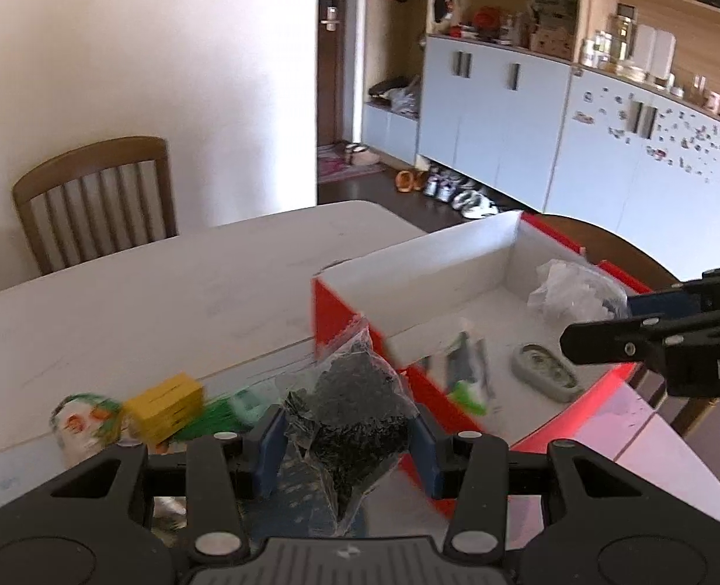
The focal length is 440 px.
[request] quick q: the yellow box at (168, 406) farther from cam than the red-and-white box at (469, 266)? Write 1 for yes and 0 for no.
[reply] 0
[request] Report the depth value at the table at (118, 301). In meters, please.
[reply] I'd estimate 0.474 m.
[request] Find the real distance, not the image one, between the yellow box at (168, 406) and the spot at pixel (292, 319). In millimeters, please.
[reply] The distance is about 184 mm.
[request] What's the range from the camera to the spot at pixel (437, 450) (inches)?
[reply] The depth is 4.2 in.
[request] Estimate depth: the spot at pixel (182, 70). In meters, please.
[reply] 1.022 m from the camera.
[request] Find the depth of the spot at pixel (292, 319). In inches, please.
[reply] Its depth is about 18.4 in.
